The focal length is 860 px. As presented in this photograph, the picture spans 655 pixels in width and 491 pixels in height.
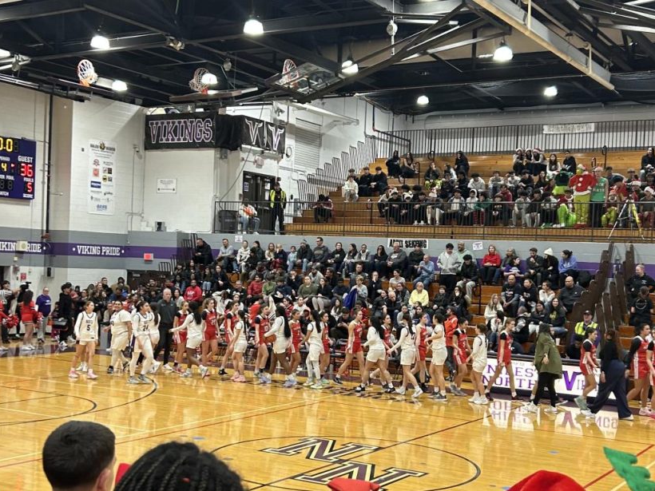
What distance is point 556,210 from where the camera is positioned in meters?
24.1

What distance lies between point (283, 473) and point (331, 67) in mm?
14937

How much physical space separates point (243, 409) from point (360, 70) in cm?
951

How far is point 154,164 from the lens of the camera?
3022cm

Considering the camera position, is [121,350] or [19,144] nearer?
[121,350]

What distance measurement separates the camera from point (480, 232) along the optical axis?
81.8 ft

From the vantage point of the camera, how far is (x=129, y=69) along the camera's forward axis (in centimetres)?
2570

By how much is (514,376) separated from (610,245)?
5444 millimetres

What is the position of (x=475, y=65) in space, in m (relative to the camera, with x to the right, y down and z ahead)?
(4.03, -4.89, 23.31)

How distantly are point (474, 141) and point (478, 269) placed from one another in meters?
11.9

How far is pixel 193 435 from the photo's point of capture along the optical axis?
12106 millimetres

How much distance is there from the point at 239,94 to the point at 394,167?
6.63 meters

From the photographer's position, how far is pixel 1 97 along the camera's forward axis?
2634 cm

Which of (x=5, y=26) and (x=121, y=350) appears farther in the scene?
(x=5, y=26)

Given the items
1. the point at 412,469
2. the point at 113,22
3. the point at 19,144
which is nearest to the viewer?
the point at 412,469

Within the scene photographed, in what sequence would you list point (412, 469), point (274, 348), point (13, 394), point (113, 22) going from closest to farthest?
point (412, 469) < point (13, 394) < point (274, 348) < point (113, 22)

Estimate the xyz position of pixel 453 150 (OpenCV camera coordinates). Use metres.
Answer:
(4.98, -3.76, 33.92)

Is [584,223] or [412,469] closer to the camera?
[412,469]

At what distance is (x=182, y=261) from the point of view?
2830cm

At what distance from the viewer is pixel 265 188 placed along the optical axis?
3064 cm

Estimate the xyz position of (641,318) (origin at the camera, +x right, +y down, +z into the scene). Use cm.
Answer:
(680, 157, 1843)

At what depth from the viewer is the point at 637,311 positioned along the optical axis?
1869 cm

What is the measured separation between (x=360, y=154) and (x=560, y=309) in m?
15.8
